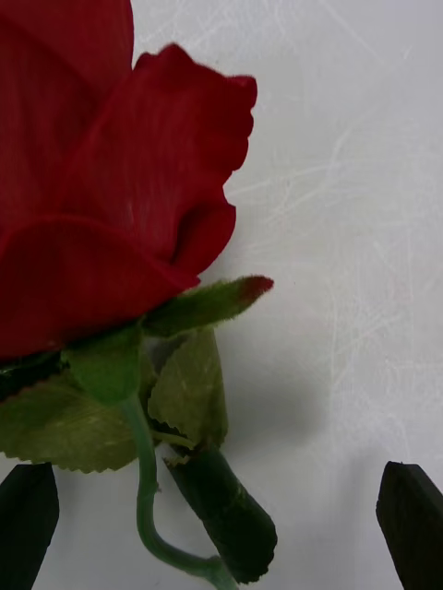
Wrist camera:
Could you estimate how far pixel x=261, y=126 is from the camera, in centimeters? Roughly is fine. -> I'd estimate 11 centimeters.
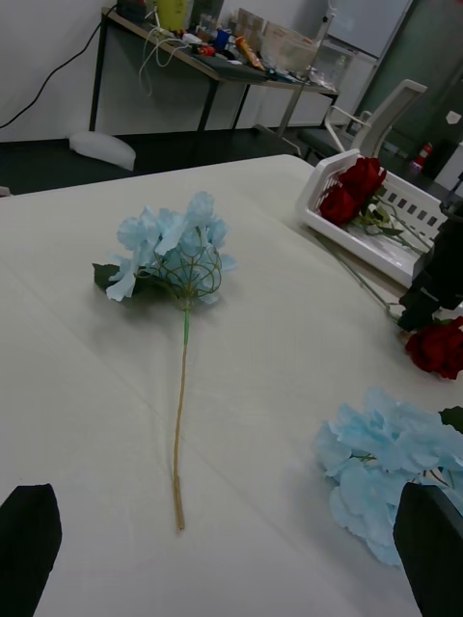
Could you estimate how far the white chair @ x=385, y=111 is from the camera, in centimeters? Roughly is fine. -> I'd estimate 226 centimeters.
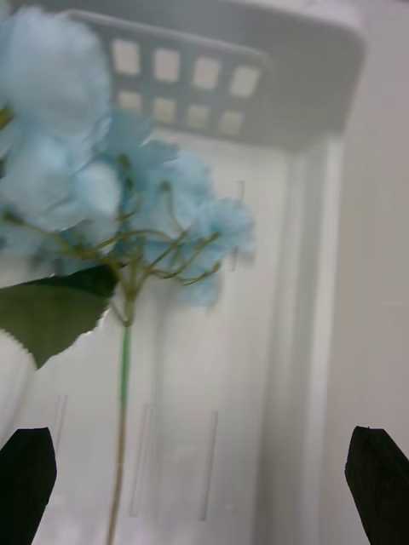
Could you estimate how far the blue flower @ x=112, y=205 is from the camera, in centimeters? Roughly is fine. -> I'd estimate 16 centimeters.
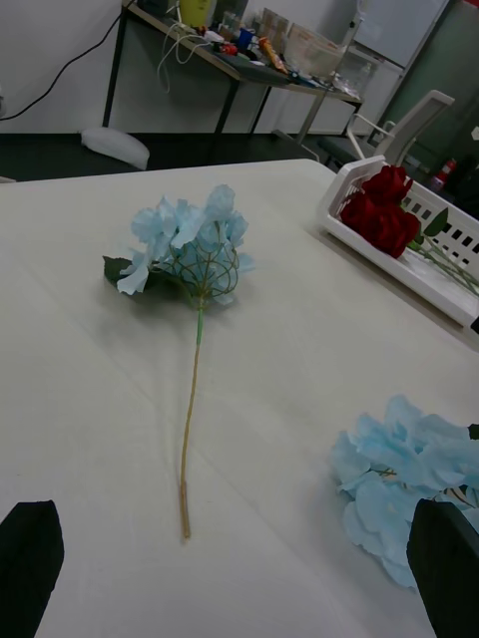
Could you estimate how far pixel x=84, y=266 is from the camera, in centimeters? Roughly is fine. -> I'd estimate 42 centimeters.
